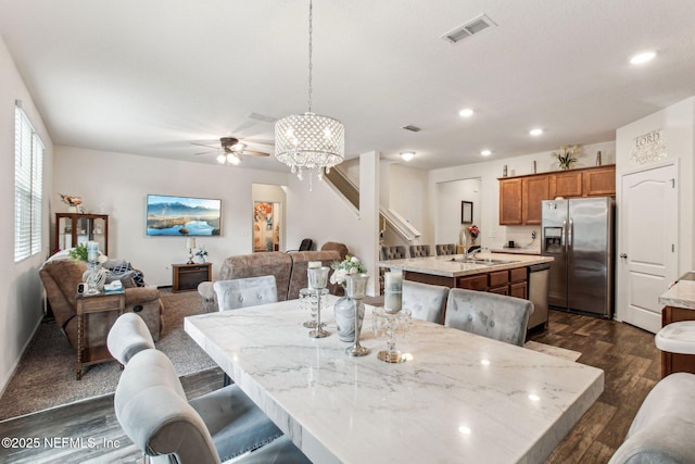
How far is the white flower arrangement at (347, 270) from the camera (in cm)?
154.6
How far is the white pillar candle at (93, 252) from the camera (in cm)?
292.8
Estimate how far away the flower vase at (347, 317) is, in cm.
152.0
